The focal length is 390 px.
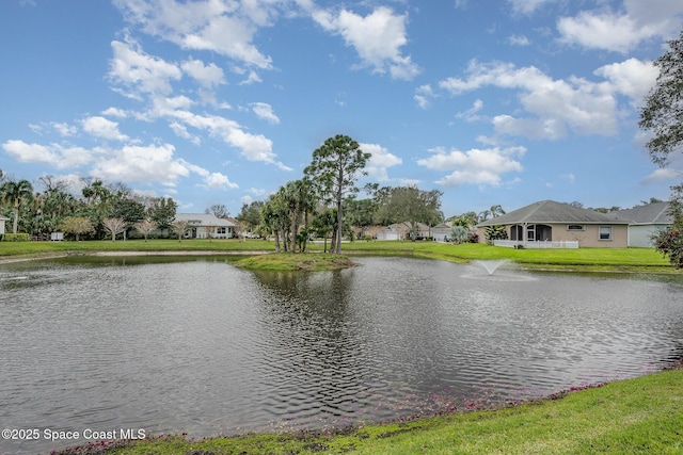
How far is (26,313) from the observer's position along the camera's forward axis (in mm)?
17312

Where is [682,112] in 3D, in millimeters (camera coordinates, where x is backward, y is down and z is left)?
(-14656, -4291, -12695)

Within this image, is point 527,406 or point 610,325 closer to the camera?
point 527,406

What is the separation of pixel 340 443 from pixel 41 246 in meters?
62.5

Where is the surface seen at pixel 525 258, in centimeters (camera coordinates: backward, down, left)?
(-4356, 342, -2037)

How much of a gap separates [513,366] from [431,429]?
534 centimetres

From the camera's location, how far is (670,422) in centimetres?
608

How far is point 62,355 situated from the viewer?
38.8ft

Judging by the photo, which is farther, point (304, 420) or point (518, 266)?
point (518, 266)

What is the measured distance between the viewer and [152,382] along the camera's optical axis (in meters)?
9.93

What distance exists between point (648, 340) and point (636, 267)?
97.8ft

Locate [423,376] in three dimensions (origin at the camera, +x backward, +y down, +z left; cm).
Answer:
(-1040, 395, -216)

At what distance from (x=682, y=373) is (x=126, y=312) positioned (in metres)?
19.9

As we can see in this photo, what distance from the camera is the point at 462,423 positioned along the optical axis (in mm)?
7238

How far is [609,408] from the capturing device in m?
7.19

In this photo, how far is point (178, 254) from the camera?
201 feet

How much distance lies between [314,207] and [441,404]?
36666mm

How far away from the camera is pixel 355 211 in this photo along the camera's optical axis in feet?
175

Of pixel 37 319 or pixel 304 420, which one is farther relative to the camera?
pixel 37 319

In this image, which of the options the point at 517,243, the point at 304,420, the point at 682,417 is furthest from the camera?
the point at 517,243

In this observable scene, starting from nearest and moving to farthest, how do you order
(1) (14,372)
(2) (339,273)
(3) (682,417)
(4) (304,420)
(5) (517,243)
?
1. (3) (682,417)
2. (4) (304,420)
3. (1) (14,372)
4. (2) (339,273)
5. (5) (517,243)

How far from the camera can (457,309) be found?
19234mm

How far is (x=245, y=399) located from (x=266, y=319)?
808 centimetres
